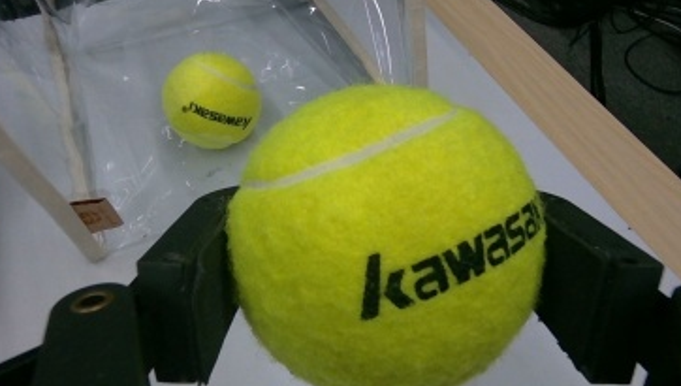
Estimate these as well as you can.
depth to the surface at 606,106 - 50.0 in.
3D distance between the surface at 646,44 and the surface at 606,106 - 15.3 in.
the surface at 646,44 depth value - 56.2 in.
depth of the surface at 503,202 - 2.9 in.
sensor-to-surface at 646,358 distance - 2.7 in.
